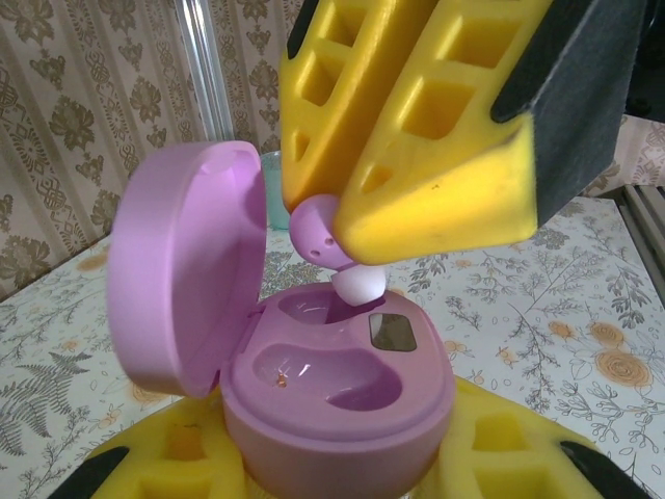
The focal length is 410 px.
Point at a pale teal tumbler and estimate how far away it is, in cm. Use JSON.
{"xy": [271, 160], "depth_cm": 56.4}
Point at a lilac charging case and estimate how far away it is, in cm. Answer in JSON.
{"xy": [338, 392], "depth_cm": 6.9}
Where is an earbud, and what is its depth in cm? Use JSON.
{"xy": [358, 285], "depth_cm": 8.9}
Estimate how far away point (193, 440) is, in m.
0.066
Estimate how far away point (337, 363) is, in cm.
7.2
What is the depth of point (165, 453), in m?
0.062
